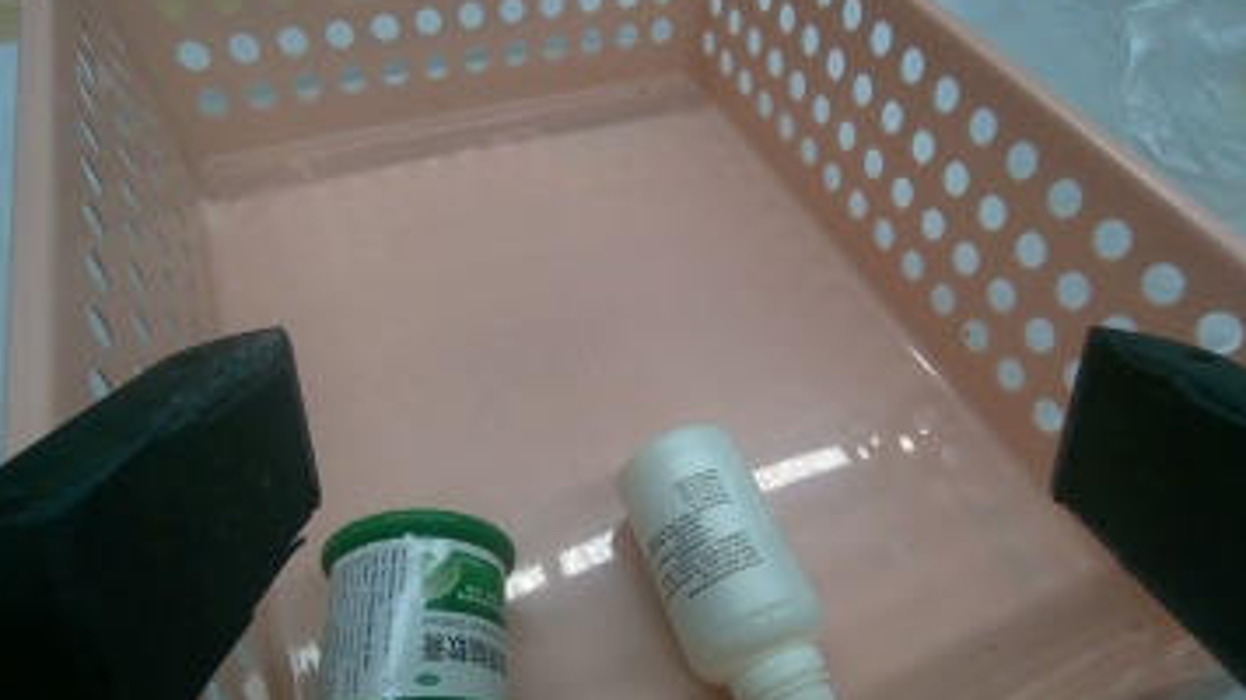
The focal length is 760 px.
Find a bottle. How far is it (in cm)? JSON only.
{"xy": [736, 596], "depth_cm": 15.4}
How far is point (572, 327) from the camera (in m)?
0.230
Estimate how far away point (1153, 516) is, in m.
0.072
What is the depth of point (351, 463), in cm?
19.7
